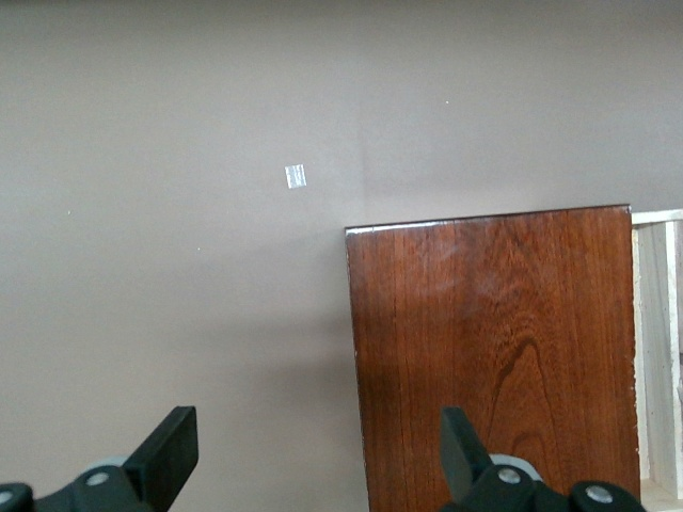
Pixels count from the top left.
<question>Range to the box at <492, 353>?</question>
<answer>37.1 centimeters</answer>
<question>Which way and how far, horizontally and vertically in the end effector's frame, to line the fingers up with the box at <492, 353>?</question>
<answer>right: 14.3 centimeters and down: 3.9 centimeters</answer>
